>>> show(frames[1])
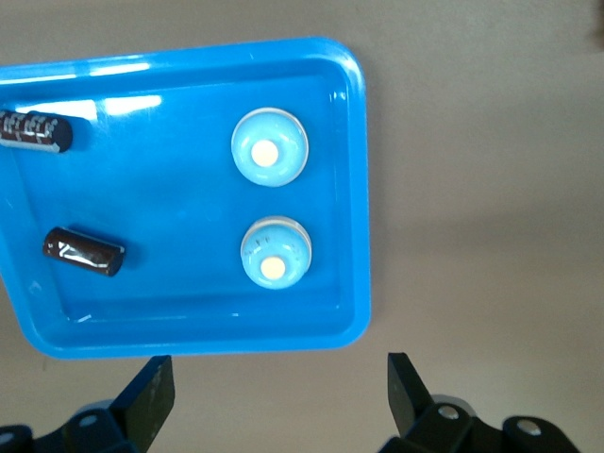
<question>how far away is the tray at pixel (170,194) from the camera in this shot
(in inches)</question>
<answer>approximately 13.0 in</answer>
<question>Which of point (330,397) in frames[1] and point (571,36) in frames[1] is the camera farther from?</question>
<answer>point (330,397) in frames[1]</answer>
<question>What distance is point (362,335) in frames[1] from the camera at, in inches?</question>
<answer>approximately 14.7 in</answer>
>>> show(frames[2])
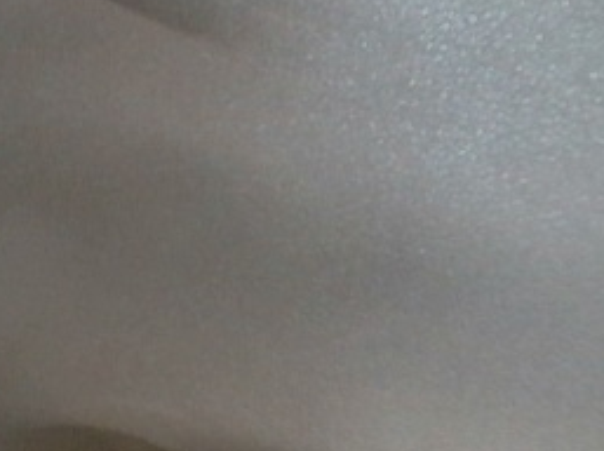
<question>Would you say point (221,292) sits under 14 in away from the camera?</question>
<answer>yes</answer>
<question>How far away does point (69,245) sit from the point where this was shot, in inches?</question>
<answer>approximately 5.8 in</answer>
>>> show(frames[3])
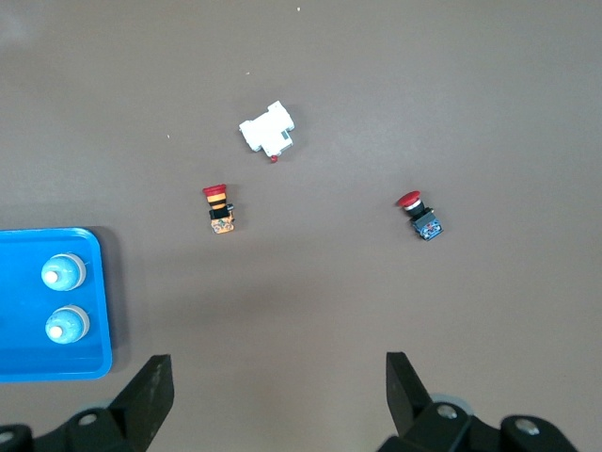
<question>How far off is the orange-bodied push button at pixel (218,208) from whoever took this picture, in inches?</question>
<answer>approximately 23.1 in</answer>
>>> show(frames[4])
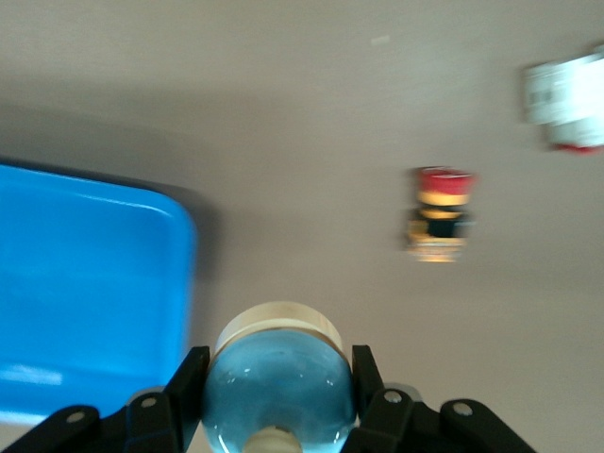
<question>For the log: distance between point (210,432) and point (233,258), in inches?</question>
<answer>approximately 8.6 in</answer>
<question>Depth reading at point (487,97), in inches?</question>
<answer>approximately 11.6 in</answer>
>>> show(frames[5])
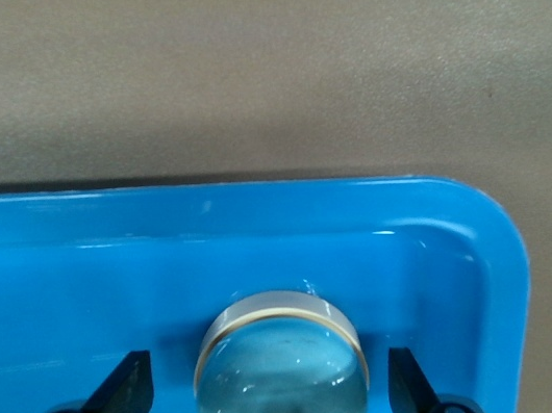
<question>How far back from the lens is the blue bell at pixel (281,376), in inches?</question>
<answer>approximately 4.9 in</answer>
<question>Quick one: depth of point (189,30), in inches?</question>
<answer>approximately 5.2 in</answer>
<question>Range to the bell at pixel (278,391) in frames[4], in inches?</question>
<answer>approximately 4.7 in</answer>
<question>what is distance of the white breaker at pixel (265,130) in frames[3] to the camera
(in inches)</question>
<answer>approximately 22.2 in</answer>
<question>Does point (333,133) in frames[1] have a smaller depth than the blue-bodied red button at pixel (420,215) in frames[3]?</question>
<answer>yes</answer>
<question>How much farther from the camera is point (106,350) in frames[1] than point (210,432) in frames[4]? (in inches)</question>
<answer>8.9 in</answer>
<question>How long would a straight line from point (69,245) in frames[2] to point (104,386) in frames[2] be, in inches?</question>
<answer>approximately 1.0 in</answer>
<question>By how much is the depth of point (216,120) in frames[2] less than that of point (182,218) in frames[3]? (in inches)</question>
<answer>18.6 in</answer>
